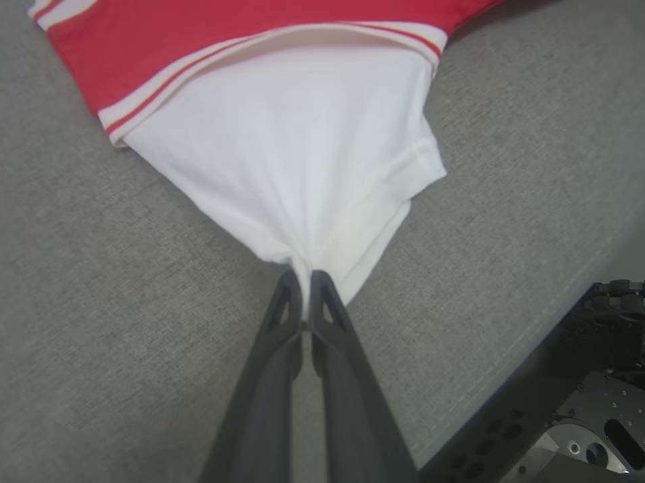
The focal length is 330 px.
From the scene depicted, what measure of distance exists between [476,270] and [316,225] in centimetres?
8.2

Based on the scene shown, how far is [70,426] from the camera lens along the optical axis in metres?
0.109

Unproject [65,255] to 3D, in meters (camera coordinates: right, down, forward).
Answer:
(-0.101, 0.006, 0.124)

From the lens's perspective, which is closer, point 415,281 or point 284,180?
point 284,180

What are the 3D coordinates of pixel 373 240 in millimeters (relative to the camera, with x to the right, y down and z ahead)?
(20, 0, 130)

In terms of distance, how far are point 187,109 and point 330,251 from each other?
0.273ft

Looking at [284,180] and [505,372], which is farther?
[505,372]

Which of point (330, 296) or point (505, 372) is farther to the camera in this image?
point (505, 372)

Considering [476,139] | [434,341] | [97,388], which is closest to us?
[97,388]

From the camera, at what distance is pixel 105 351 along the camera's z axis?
0.384ft

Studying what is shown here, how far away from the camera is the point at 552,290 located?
0.156 meters

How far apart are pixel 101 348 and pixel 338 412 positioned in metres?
0.102

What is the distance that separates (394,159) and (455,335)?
80mm

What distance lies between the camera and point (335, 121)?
5.29 inches

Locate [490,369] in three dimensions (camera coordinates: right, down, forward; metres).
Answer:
(0.073, 0.056, 0.143)

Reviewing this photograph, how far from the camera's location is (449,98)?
0.565ft

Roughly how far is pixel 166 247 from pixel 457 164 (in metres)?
0.139

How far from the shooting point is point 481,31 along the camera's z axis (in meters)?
0.187

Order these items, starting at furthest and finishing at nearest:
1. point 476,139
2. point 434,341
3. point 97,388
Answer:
point 476,139 → point 434,341 → point 97,388

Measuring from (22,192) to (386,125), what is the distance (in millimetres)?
153

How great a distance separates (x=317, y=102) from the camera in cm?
13.6

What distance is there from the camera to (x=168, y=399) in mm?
117

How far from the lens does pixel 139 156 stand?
13.9 centimetres
